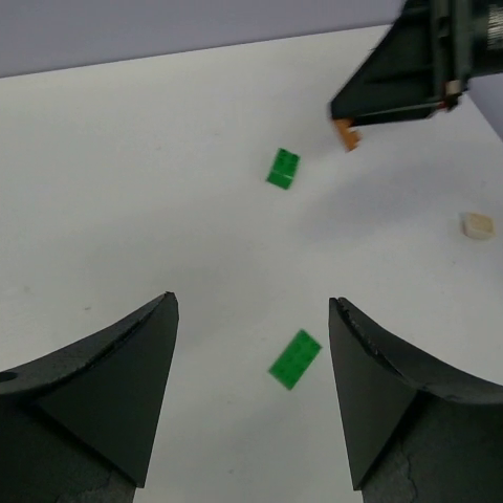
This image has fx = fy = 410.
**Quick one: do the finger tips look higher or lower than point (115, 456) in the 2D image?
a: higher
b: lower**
a

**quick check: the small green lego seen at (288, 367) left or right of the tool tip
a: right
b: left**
a

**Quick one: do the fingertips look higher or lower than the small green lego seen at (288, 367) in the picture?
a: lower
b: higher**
b

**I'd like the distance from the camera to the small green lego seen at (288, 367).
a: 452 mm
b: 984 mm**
a

